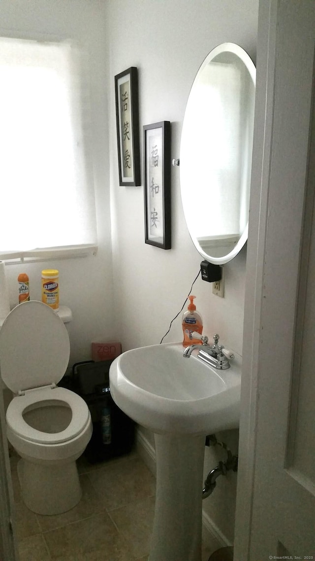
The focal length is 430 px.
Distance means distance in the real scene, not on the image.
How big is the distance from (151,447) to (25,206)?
56.1 inches

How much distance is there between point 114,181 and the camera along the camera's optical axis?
246 centimetres

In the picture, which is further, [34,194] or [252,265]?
[34,194]

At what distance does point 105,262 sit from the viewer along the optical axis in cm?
259

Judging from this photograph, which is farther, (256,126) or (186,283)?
(186,283)

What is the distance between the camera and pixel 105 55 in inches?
92.6

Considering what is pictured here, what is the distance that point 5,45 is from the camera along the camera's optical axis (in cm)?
209

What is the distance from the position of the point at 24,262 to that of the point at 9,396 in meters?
0.75

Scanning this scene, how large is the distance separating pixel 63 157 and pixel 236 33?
123 centimetres

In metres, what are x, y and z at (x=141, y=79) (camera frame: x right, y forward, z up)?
(-0.07, 2.00, 0.93)

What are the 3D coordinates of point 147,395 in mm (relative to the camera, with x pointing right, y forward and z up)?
(-31, 1312, -347)

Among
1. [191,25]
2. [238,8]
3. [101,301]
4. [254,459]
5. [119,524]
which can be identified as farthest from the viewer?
[101,301]

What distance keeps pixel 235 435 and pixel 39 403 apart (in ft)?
3.39

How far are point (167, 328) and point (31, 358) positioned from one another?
2.31ft

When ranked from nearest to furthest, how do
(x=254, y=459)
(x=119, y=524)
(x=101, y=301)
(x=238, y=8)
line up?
(x=254, y=459) → (x=238, y=8) → (x=119, y=524) → (x=101, y=301)

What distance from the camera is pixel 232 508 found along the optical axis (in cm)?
167

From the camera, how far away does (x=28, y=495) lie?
2041 millimetres

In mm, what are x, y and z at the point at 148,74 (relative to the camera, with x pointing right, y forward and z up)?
(-41, 1931, 919)

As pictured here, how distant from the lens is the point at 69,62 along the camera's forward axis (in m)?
2.23

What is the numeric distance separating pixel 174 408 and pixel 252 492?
1.20ft

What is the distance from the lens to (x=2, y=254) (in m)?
2.24

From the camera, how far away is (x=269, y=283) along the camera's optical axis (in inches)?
32.1

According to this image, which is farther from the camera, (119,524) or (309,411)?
(119,524)
